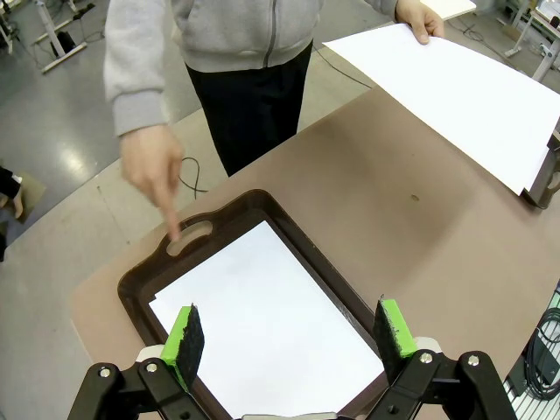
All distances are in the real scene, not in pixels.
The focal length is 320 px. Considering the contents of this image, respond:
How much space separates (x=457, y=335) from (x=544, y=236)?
0.32m

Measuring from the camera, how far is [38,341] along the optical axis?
119.5 centimetres

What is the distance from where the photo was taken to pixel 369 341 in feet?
1.40

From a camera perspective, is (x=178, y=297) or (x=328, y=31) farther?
(x=328, y=31)

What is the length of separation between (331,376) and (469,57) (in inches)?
20.14

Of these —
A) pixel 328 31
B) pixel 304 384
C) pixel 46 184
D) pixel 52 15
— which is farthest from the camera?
pixel 52 15

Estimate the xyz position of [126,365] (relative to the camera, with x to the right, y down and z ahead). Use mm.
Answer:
(-235, 236, 410)

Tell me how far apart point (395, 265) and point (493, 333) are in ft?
0.74

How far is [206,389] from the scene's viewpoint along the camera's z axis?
0.39 metres

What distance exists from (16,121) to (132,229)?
1.75 meters

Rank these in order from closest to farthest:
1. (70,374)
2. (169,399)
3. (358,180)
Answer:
1. (169,399)
2. (358,180)
3. (70,374)

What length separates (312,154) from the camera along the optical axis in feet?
1.88

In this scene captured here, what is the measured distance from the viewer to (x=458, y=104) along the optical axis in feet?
1.09

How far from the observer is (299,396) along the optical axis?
0.39m

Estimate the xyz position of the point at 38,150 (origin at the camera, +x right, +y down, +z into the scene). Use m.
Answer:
(-1.702, -0.447, 1.757)

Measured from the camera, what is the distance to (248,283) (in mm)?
466

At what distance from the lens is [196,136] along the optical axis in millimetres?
1729

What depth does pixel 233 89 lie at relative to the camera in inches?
25.36

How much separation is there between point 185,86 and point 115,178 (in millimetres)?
775

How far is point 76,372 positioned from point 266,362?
4.324ft

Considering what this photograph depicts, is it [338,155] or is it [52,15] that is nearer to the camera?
[338,155]

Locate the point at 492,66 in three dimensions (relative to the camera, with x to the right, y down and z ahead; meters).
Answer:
(0.312, -0.214, 0.349)

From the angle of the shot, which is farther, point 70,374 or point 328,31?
point 328,31
